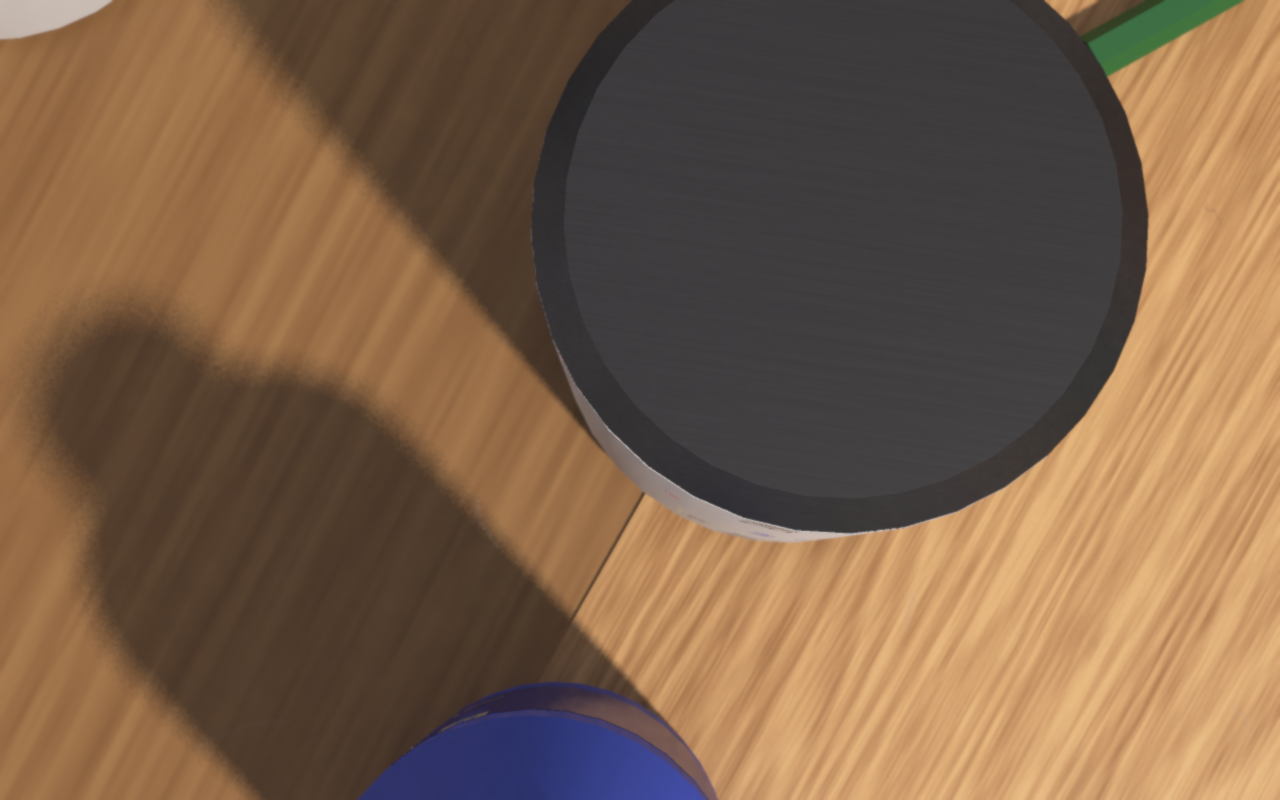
Checking the spot at <1267, 253> against the can at <836, 253>, the farther from the camera turns out to be the spot at <1267, 253>.
The picture puts the spot at <659, 461> at a depth of 26.6 cm.
Measured from the camera, the spot at <757, 226> is 26.5 cm away.
The spot at <690, 155> sits 26.6 cm from the camera.
